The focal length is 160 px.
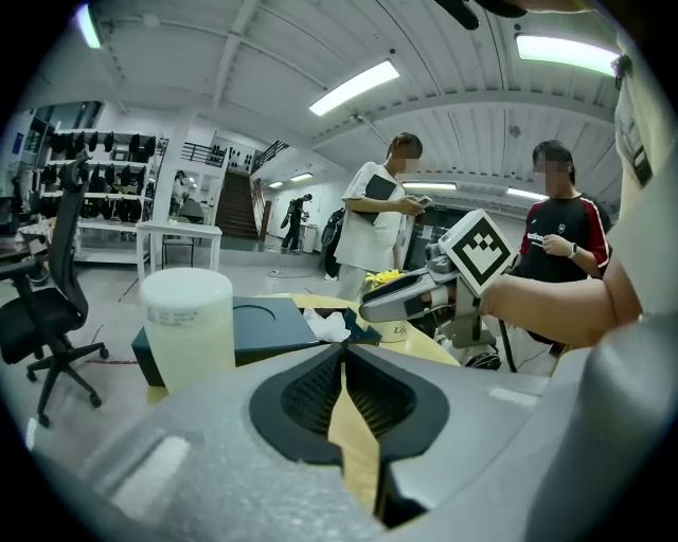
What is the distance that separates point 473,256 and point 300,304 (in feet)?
1.431

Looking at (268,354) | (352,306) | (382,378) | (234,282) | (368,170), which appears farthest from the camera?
(234,282)

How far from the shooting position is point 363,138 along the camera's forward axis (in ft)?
7.873

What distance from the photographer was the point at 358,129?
210.2cm

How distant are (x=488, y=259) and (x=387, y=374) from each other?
0.516 feet

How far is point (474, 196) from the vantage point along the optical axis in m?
2.878

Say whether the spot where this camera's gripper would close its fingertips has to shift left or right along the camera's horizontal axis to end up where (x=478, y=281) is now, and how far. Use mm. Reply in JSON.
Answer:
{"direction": "right", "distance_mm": 133}

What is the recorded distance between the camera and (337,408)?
0.180 metres

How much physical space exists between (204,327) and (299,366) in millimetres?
59

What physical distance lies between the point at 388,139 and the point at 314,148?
153.1 cm

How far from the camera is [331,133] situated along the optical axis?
2.447 meters

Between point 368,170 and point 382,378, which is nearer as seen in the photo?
point 382,378

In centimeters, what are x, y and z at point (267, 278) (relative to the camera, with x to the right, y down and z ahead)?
(-121.5, 19.0, 252.1)

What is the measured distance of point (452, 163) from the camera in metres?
2.372

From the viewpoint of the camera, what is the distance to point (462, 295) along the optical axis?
14.6 cm

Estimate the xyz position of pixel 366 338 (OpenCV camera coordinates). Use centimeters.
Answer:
(5.1, 14.2, 30.2)

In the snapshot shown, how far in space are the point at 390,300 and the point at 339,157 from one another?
4055mm

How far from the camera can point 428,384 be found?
0.051m

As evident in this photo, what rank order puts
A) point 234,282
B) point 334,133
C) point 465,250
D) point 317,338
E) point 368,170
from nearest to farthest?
point 465,250
point 317,338
point 368,170
point 234,282
point 334,133

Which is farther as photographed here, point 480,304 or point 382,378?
point 480,304

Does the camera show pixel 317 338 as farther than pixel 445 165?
No

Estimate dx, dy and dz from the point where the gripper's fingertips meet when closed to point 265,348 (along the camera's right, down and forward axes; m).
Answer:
(-0.103, 0.050, 0.070)

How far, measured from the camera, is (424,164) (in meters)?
2.774

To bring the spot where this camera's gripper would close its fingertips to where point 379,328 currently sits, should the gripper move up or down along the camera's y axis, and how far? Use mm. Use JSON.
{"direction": "down", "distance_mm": 95}

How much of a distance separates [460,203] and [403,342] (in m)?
4.609

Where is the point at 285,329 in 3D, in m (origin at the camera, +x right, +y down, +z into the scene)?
(-0.083, 0.095, 0.227)

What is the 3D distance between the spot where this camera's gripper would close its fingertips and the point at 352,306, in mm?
433
